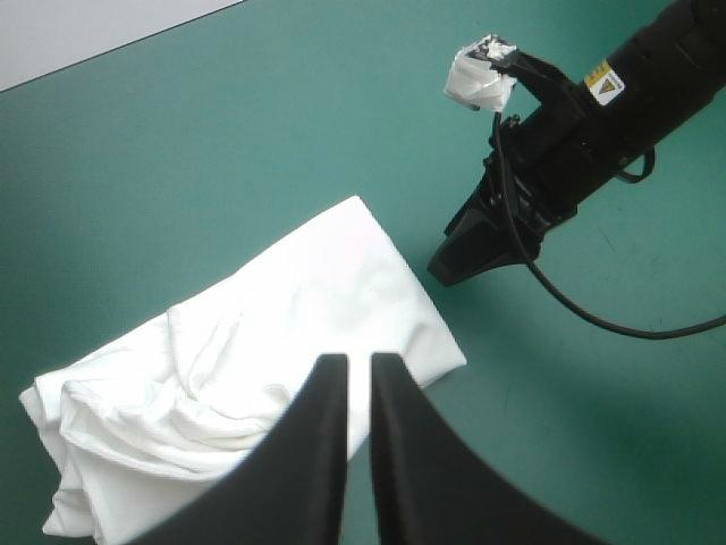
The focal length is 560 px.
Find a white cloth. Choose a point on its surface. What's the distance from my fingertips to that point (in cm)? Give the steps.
Where the fingertips would meet: at (365, 392), depth ≈ 12.0 cm
White cloth: at (157, 413), depth ≈ 37.2 cm
Forward = object depth - fingertip depth = 37.2 - 12.0 = 25.2 cm
Right of the fingertips ≈ -13.4 cm
Down from the fingertips ≈ 8.0 cm
Distance = sqrt(forward^2 + right^2 + down^2) = sqrt(25.2^2 + (-13.4)^2 + 8.0^2) = 29.6 cm
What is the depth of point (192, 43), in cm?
53.1
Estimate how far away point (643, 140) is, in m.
0.294
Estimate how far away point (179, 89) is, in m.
0.507
